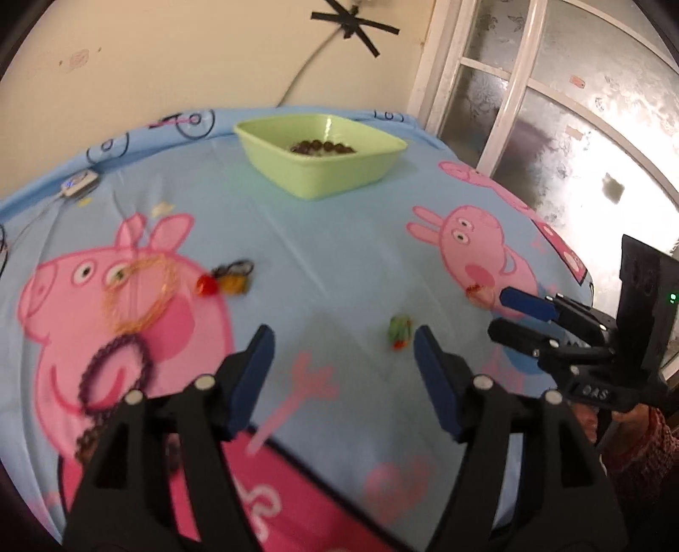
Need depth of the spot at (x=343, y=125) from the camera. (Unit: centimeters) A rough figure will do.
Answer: Around 35 cm.
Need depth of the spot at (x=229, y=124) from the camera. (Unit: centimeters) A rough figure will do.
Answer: Around 36 cm.
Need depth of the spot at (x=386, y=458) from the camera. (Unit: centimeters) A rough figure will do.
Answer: Around 11 cm.
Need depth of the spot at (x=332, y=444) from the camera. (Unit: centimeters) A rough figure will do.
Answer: Around 11 cm.
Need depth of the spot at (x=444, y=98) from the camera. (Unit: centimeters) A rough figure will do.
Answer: Around 55 cm.
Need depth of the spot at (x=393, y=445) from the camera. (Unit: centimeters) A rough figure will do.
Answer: Around 11 cm.
